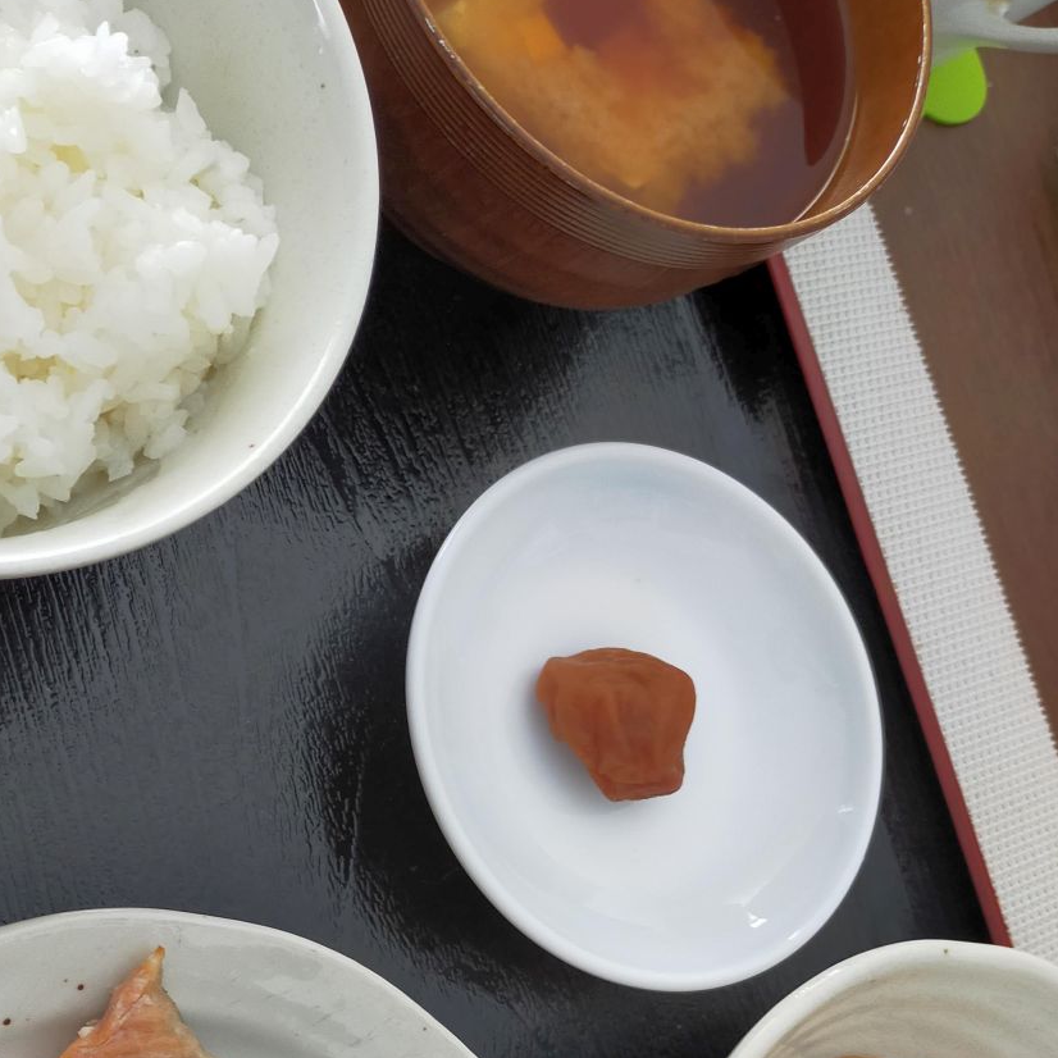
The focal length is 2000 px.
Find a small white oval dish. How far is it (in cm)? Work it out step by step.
Pixel: (739, 742)
Edges: (547, 459), (748, 975)
Size in pixels = √((748 − 547)² + (975 − 459)²) = 554 px
Actual size ≈ 10.9 cm
Depth = focal length × actual size / size in pixels = 2000 × 10.9 / 554 = 39.4 cm
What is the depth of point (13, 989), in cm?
34.7
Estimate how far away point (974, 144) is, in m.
0.455
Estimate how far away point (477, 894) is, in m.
0.385
